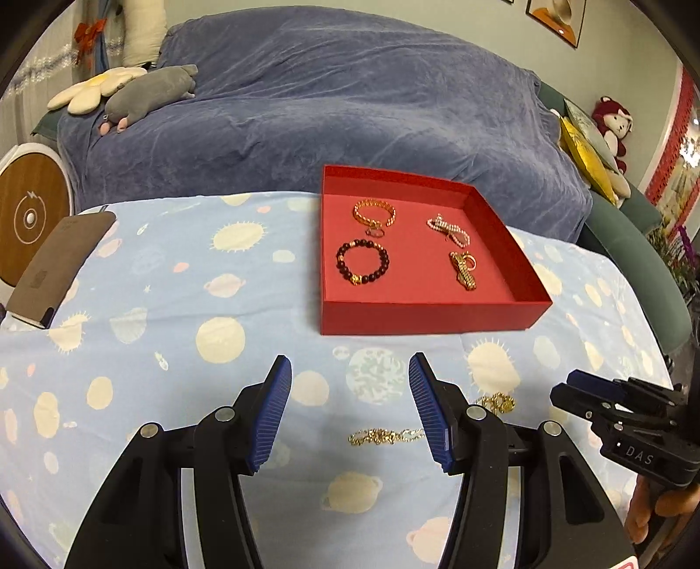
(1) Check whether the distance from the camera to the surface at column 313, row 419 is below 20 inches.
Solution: Yes.
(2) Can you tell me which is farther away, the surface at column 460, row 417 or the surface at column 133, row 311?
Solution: The surface at column 133, row 311.
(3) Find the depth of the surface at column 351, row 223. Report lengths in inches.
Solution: 13.6 inches.
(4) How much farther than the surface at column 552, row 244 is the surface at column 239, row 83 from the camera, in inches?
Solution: 14.8 inches.
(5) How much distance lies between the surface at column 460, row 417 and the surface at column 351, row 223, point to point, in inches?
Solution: 11.9 inches.
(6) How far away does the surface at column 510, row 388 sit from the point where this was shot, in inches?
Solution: 8.7 inches.
